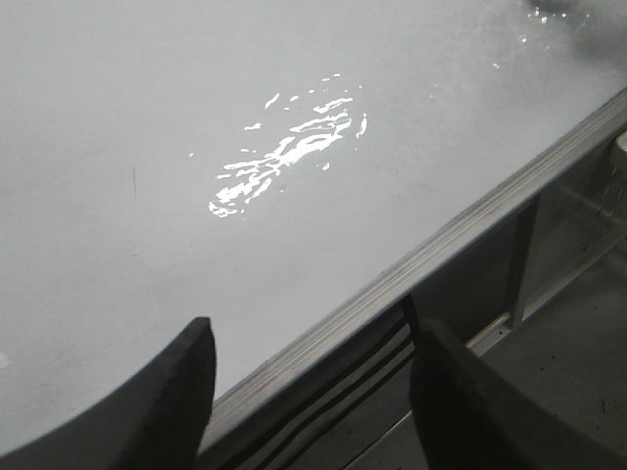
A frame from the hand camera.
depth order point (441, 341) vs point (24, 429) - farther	point (24, 429)
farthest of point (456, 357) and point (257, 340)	point (257, 340)
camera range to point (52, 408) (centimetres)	25.3
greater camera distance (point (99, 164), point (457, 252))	point (457, 252)
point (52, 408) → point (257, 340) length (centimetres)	11.0
